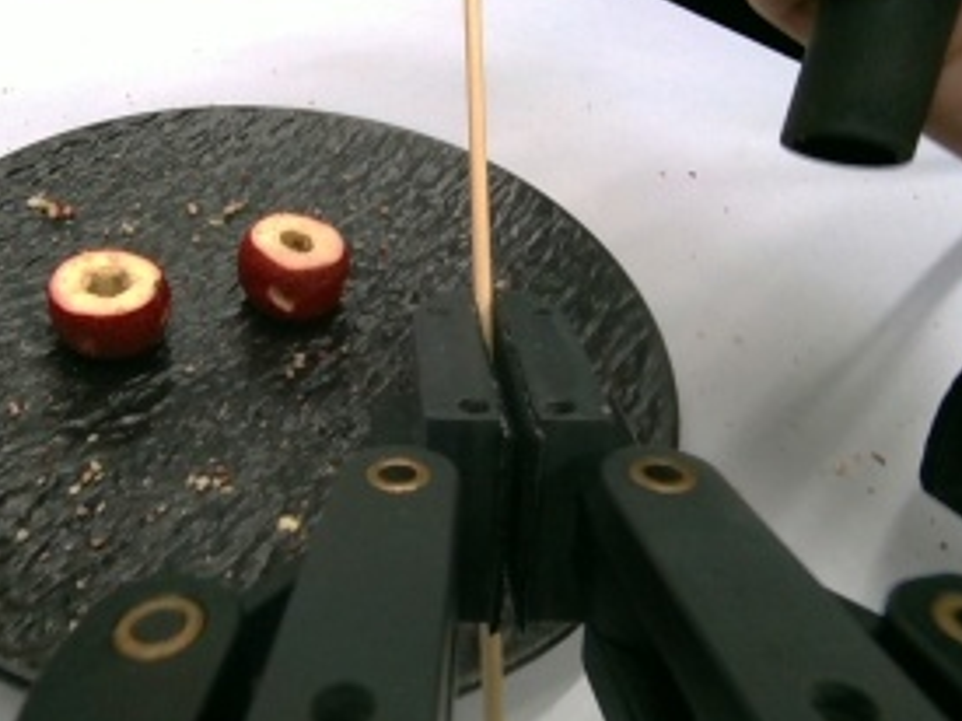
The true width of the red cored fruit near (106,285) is 2.7 centimetres.
